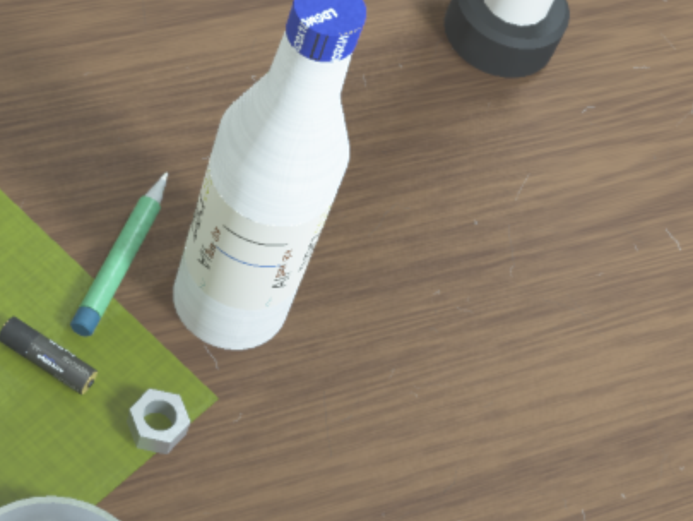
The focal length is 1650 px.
The camera depth at the marker located at <118, 261> is eighty-three centimetres.
The depth of the spot at pixel <579, 177> is ninety-five centimetres.
The actual distance between the marker located at <118, 261> and the battery located at <47, 355> is close to seven centimetres.
The spot at pixel <76, 504> is at a depth of seventy-four centimetres.
The spot at pixel <192, 261> appears at a camera distance of eighty centimetres.
Of the spot at pixel <219, 191> and the spot at pixel <194, 84>, the shallower in depth is the spot at pixel <219, 191>.
